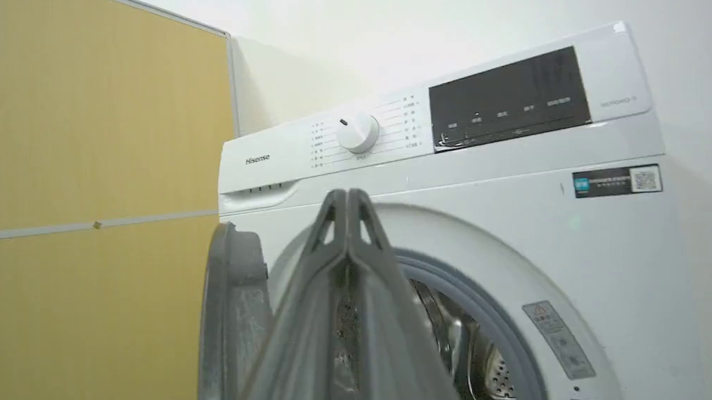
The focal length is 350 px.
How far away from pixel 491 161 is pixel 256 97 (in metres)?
0.987

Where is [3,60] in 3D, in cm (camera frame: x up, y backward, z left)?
(32.2, -71.1, 81.8)

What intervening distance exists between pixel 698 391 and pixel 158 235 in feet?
3.709

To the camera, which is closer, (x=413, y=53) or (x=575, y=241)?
(x=575, y=241)

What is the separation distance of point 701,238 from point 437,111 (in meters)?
0.635

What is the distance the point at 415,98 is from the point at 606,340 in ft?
1.051

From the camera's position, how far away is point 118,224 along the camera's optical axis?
908mm

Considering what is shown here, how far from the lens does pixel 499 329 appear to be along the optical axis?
0.392 meters

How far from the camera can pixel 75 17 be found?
32.87 inches

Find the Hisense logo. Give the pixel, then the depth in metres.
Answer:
(256, 159), 0.560 metres

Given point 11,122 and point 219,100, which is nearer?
point 11,122

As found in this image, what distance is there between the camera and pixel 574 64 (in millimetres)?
332

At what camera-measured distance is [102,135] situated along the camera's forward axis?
882 mm

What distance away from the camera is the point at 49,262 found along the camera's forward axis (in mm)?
782

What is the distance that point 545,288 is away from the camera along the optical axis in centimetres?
36.6

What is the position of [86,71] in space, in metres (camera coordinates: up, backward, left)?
(0.342, -0.853, 0.722)

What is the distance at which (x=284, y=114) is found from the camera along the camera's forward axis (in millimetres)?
1106

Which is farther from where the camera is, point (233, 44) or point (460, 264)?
point (233, 44)
